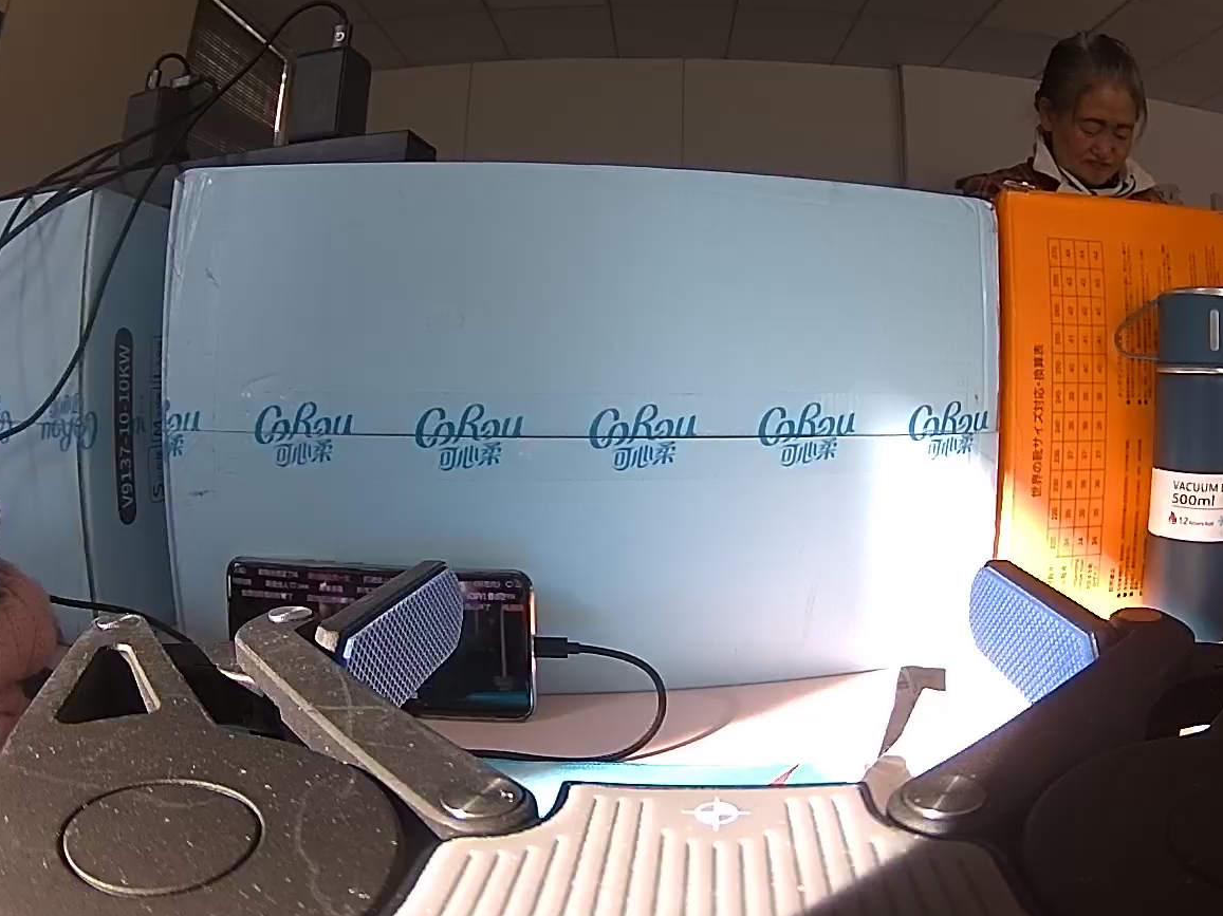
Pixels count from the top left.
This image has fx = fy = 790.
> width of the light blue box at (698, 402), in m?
Around 0.234 meters
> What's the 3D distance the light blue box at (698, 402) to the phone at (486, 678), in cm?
Around 16.9 centimeters
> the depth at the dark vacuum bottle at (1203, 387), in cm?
Around 36.7 centimeters
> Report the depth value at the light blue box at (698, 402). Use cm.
Around 39.0 centimeters
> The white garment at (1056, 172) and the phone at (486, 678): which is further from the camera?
The white garment
